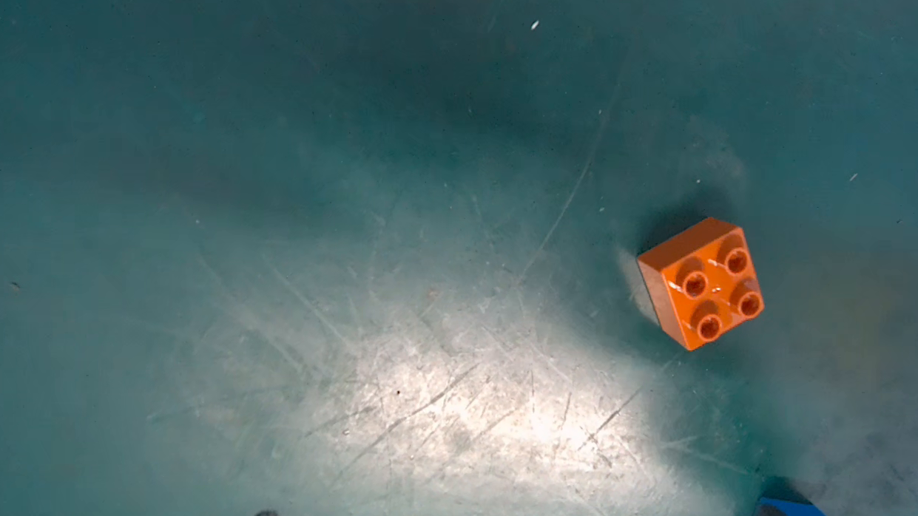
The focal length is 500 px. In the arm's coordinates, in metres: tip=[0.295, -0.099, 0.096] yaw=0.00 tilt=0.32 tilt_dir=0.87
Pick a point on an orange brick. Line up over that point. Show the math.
Orange brick: at (699, 273)
Where the gripper would land: (468, 322)
Gap right in the image: about 0.073 m
Gap up in the image: about 0.018 m
Image right, in the arm's axes = (cos(yaw), sin(yaw)) = (cos(0.00), sin(0.00)) = (1.000, 0.000)
Image up, in the arm's axes = (-sin(yaw), cos(yaw)) = (0.000, 1.000)
Move = gap right * image right + gap up * image up = 0.073 * (1.000, 0.000) + 0.018 * (0.000, 1.000) = (0.073, 0.018) m
Goal = tip + move = (0.295, -0.099) + (0.073, 0.018) = (0.368, -0.081) m
Length of the move = sqrt(0.073^2 + 0.018^2) = 0.075 m
Lined up already (within 0.02 m)? 0.075 >= 0.02, so no
